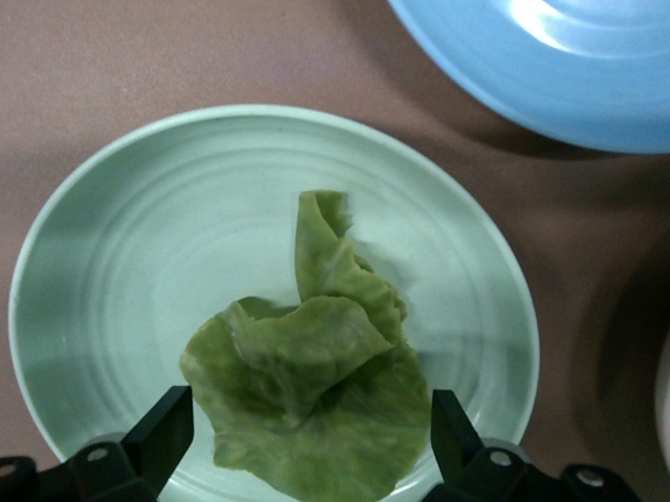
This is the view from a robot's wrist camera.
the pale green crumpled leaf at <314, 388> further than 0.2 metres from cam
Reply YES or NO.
NO

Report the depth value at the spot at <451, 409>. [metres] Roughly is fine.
~0.13 metres

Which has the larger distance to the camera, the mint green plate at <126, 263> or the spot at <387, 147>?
the mint green plate at <126, 263>

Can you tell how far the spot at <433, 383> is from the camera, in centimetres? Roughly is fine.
~17 centimetres

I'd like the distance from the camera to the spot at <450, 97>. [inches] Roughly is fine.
~6 inches

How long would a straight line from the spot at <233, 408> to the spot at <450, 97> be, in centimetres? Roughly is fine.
~14 centimetres

